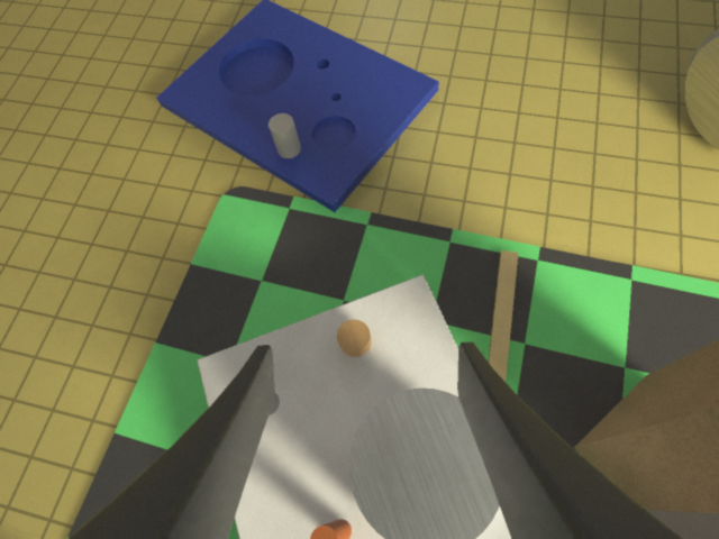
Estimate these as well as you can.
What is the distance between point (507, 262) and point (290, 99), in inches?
6.8 inches
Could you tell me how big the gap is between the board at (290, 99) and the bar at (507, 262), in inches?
3.7 inches
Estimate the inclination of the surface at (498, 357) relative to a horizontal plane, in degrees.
0 deg
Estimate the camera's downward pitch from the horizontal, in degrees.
65 deg
